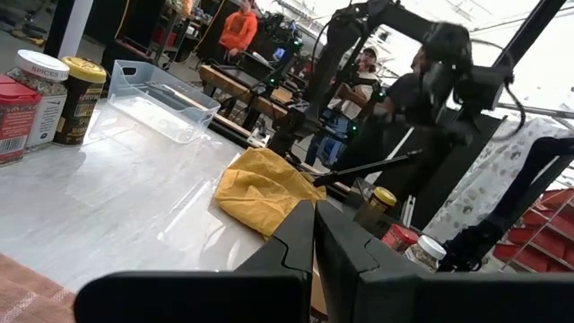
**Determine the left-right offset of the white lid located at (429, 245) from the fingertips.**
Right by 215 mm

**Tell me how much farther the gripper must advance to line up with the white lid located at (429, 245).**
299 mm

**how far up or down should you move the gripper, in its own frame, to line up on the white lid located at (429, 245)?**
Down by 228 mm

